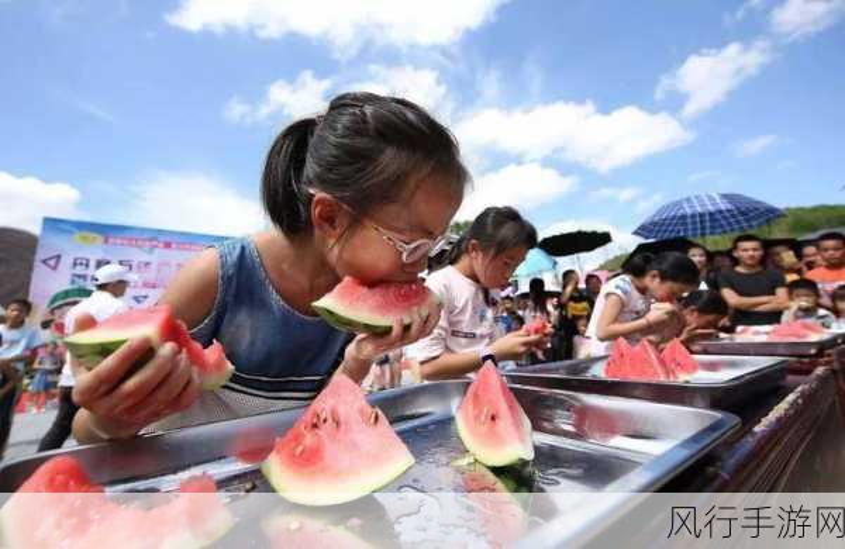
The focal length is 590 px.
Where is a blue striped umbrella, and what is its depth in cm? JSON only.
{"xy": [707, 216], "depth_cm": 444.4}
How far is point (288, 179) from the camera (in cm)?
95.5
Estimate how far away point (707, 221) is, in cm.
444.4
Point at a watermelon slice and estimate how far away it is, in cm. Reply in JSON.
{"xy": [157, 335], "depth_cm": 58.4}
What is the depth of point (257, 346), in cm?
97.1
